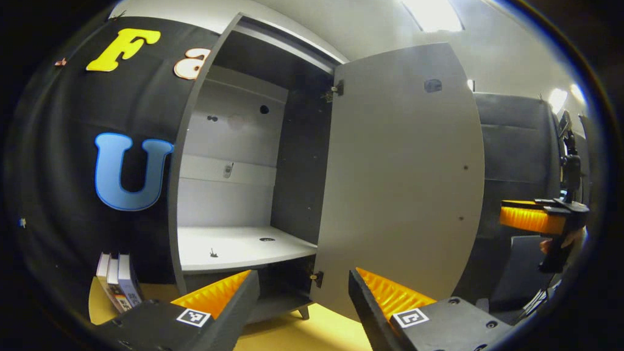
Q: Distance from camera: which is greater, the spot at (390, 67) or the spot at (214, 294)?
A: spot at (390, 67)
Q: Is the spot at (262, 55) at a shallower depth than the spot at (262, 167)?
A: yes
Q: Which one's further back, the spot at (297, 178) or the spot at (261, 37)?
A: spot at (297, 178)
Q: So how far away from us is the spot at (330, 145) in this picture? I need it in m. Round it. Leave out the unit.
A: 0.51
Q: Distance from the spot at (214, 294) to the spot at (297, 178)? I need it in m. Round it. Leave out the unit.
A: 0.52
